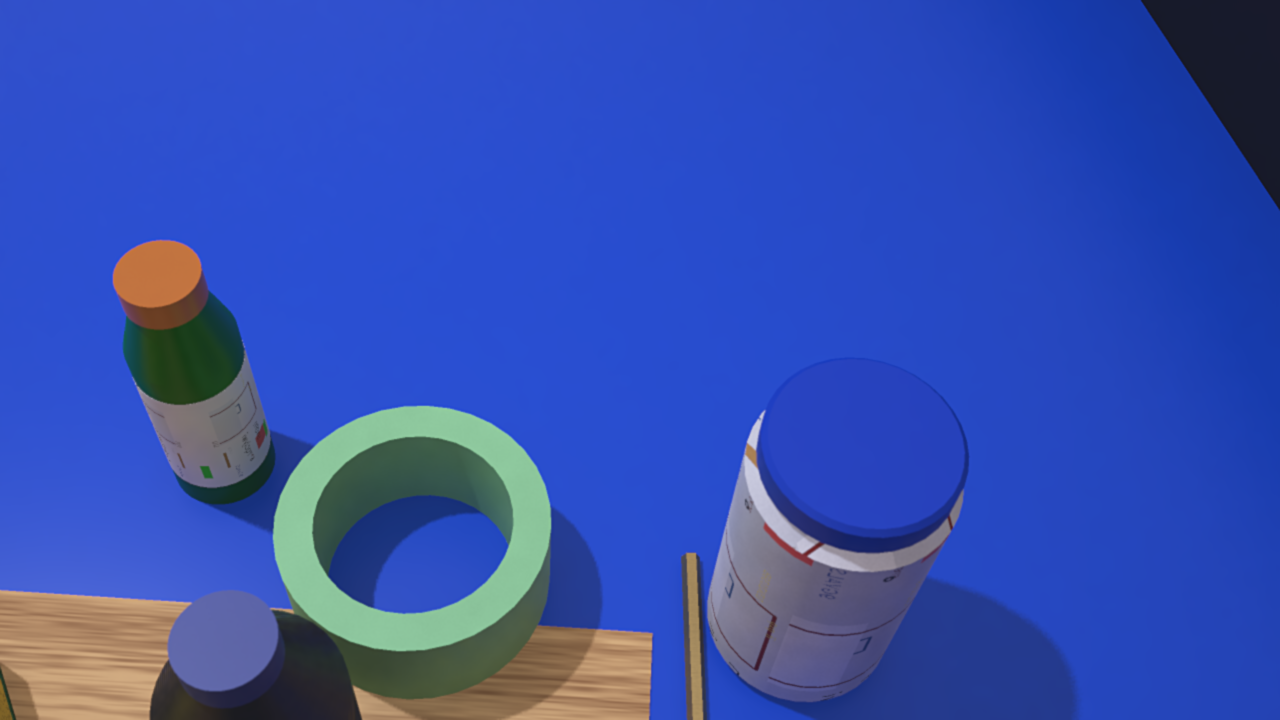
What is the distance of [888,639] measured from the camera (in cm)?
50.8

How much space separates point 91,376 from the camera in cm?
60.1

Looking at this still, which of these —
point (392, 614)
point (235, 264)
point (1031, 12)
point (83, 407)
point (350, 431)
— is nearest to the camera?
point (392, 614)

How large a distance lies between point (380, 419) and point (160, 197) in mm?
206

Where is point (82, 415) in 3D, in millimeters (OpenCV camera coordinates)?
(-243, 24, 590)

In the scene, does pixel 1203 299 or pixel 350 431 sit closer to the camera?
pixel 350 431

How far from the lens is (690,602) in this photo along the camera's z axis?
0.55 m

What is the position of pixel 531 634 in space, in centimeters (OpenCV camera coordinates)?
(-4.4, 11.0, 54.3)

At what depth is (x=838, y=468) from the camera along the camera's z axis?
1.425ft

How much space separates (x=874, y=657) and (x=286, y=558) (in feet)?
0.74

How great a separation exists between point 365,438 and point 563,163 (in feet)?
0.71

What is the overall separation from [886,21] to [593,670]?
1.393 ft

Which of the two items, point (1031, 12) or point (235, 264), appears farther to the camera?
point (1031, 12)

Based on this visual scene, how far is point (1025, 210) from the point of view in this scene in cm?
69.6

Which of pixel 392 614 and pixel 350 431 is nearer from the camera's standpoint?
pixel 392 614

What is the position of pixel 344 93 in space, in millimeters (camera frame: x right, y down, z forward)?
(-155, -140, 711)

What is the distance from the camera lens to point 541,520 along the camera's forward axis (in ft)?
1.71

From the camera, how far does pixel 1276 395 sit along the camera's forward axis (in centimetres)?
64.0

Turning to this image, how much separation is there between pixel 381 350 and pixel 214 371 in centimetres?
12.7

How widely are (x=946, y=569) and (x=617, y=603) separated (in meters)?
0.14

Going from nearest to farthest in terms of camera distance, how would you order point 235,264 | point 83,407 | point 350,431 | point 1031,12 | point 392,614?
point 392,614, point 350,431, point 83,407, point 235,264, point 1031,12

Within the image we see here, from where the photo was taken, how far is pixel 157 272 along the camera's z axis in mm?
475

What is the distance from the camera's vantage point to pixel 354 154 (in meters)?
0.69
